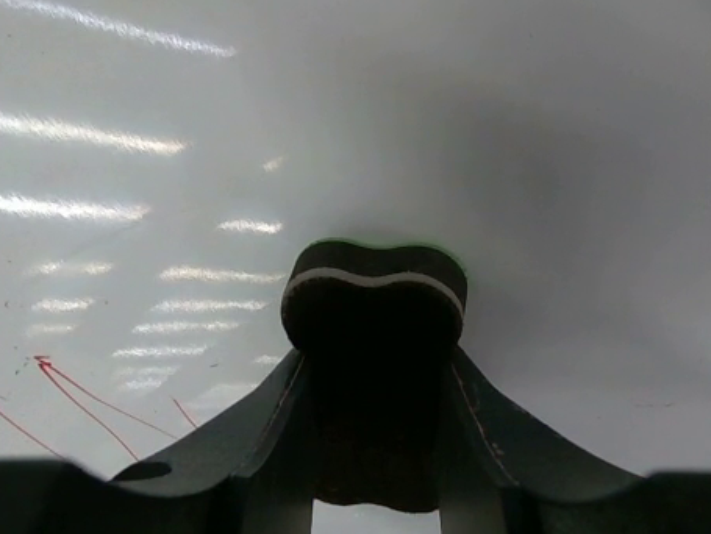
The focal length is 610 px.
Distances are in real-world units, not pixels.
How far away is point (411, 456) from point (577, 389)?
0.067 m

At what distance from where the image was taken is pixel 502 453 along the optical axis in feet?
0.263

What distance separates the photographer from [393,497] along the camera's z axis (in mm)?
145

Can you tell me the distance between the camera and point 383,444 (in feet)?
0.470

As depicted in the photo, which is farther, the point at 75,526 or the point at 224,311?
the point at 224,311

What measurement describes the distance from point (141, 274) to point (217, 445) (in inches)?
3.75

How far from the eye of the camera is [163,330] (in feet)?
0.565

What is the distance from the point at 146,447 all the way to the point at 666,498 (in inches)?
7.26

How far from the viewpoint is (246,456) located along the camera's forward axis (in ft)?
0.259

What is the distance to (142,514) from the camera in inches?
1.65

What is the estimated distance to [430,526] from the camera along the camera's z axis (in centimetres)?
22.0

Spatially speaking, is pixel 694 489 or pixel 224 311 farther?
pixel 224 311

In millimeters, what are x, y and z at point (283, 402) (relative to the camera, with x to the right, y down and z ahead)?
(-12, 23, 103)

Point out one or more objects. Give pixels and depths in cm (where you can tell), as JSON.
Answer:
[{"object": "white board", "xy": [503, 105]}, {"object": "small black bow-shaped eraser block", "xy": [377, 305], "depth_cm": 13.7}]

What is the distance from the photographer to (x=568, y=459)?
0.077 metres

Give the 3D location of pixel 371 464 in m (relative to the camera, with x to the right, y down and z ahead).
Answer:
(0.004, 0.047, 0.144)
